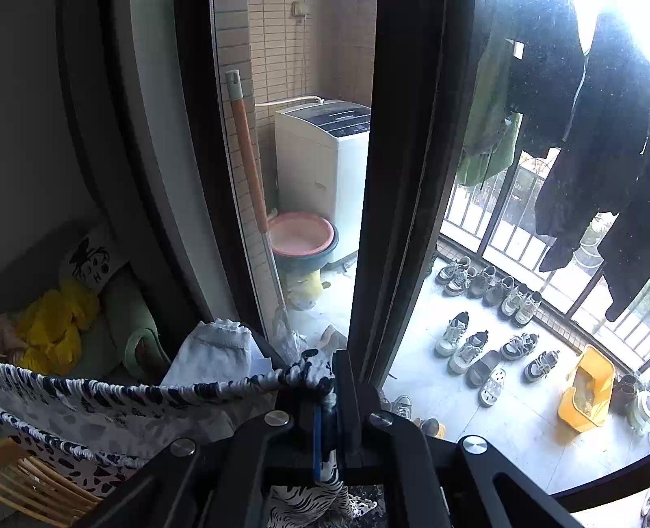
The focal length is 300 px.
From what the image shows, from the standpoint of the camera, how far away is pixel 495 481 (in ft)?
0.146

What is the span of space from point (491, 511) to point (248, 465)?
0.047 m

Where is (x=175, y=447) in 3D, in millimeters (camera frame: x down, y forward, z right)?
(37, 53, -34)

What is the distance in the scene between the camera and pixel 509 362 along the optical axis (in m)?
1.464

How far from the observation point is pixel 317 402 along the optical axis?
0.254ft

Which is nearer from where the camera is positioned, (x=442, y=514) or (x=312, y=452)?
(x=442, y=514)

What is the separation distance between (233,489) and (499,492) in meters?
0.052

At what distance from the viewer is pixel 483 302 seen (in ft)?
5.600

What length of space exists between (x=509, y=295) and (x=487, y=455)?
6.453 feet

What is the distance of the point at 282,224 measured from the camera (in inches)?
57.79

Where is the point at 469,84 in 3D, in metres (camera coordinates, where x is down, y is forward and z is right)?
(-0.218, 0.256, 0.157)

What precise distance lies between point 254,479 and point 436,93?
345 mm

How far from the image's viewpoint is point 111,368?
2.995 feet

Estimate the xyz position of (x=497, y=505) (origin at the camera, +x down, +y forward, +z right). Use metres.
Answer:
(0.040, 0.037, 0.030)

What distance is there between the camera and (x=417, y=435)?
0.199 ft

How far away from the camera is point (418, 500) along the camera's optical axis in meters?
0.041

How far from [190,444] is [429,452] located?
52mm

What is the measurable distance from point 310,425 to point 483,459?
41 millimetres

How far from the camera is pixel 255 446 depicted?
2.23 inches
